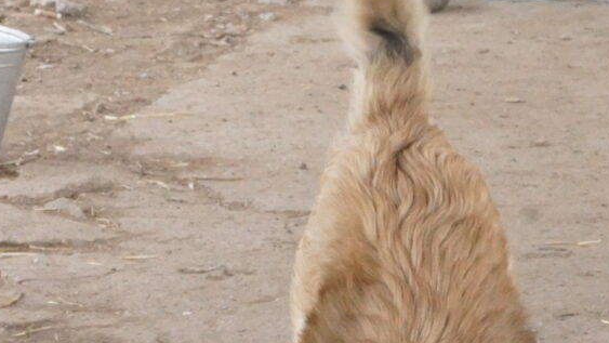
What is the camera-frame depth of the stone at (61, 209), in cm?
739.5
